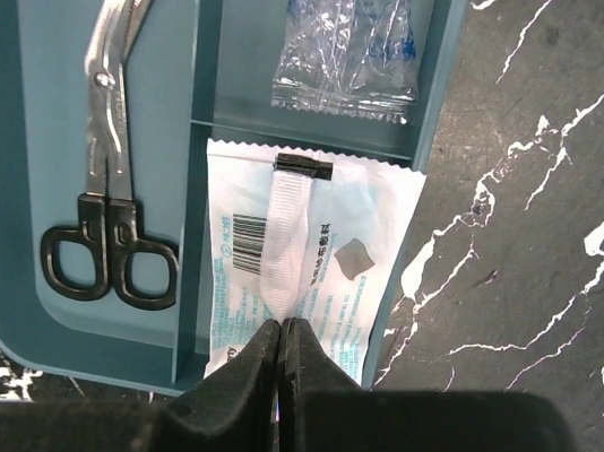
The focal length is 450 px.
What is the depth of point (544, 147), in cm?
16.3
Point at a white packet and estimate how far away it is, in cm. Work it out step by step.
Pixel: (344, 225)
Opposite edges: (212, 258), (391, 266)
Size in the image = √((391 − 212)² + (266 − 258)²) = 179 px
Real size ≈ 5.6 cm
Distance from the camera = focal length × real size / size in the image = 450 × 5.6 / 179 = 14.1 cm
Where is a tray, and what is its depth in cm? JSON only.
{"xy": [204, 59], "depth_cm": 14.8}
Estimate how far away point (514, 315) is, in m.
0.187
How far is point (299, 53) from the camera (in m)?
0.147
